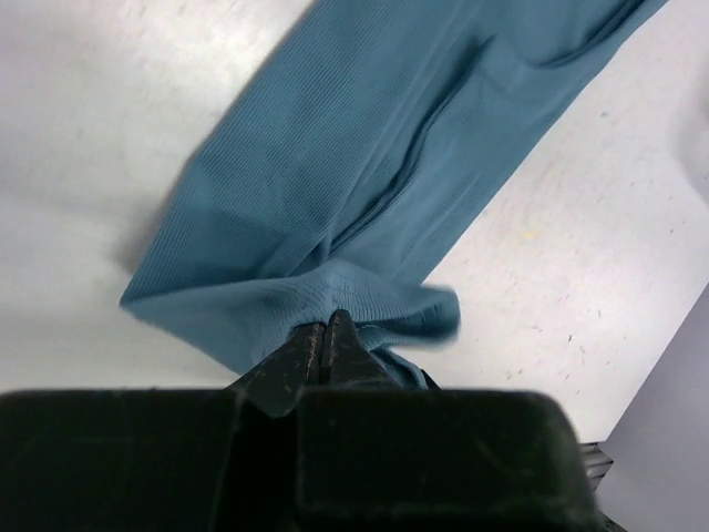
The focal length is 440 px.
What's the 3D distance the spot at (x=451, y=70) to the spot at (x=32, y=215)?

approx 0.22m

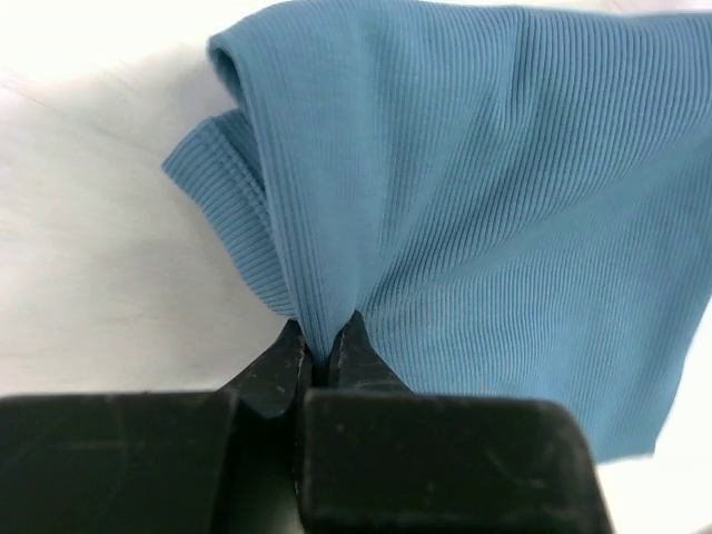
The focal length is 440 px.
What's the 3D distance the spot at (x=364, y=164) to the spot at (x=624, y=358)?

approx 0.17m

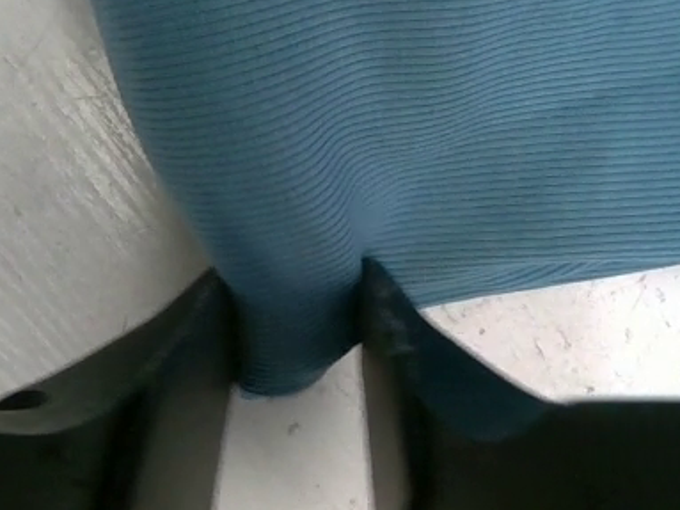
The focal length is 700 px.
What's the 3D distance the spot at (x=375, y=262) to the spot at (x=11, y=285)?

approx 0.08m

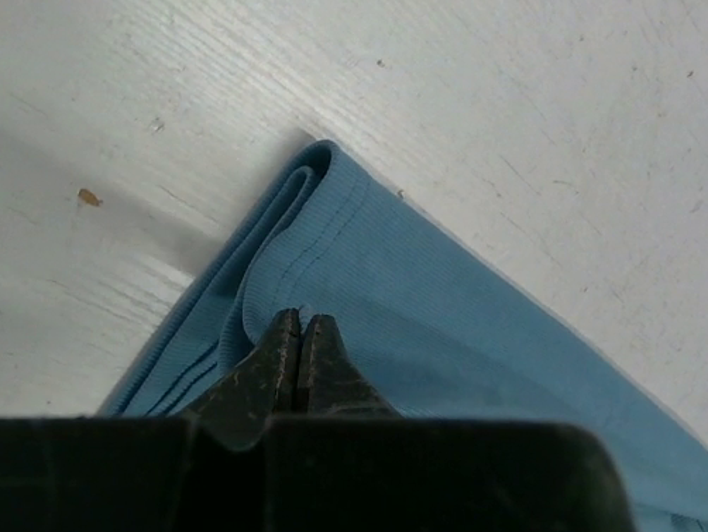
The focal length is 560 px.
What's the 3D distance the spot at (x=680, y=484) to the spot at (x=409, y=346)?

approx 0.23m

